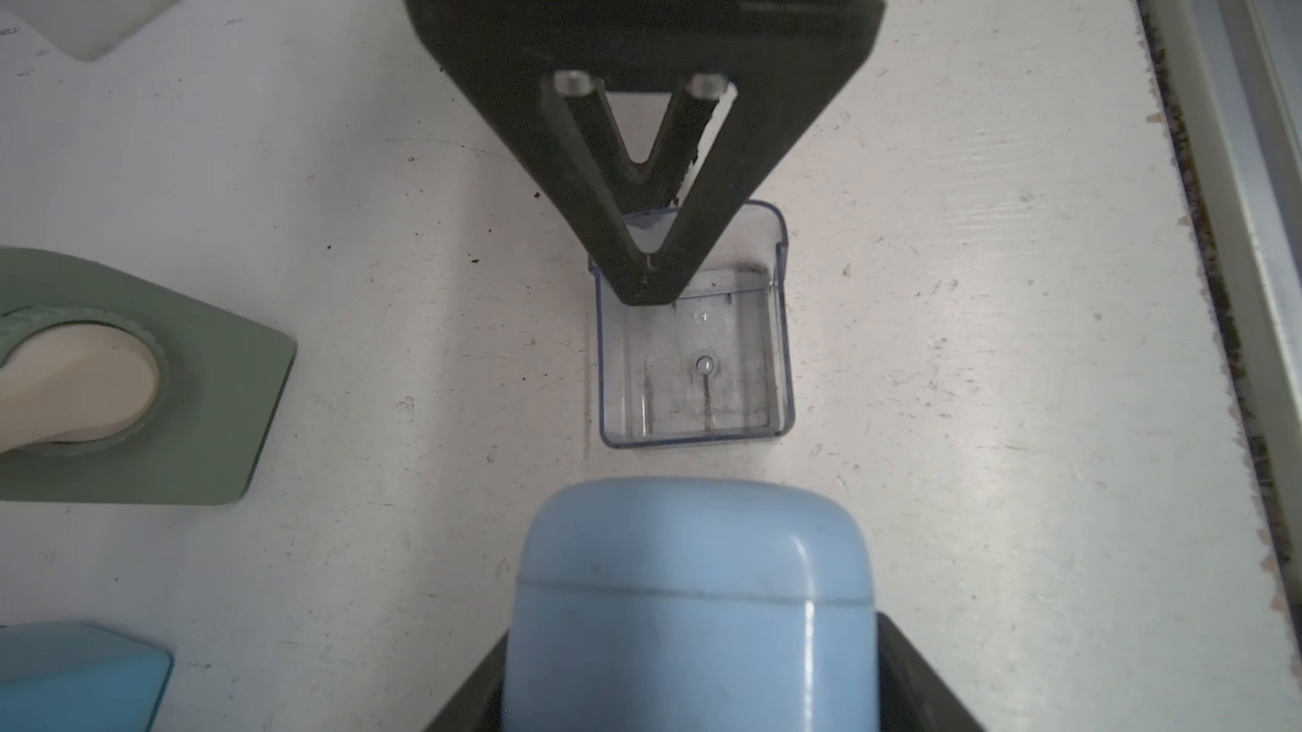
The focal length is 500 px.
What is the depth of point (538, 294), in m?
0.176
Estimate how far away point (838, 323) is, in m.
0.157
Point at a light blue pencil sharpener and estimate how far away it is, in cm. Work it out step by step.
Position in the image: (655, 621)
Endpoints: (513, 618), (876, 618)
Size in the image = 876 − 513 = 363 px
Real size ≈ 5.4 cm
Depth = focal length × real size ÷ size in the image = 500 × 5.4 ÷ 363 = 7.4 cm
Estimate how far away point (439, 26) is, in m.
0.067
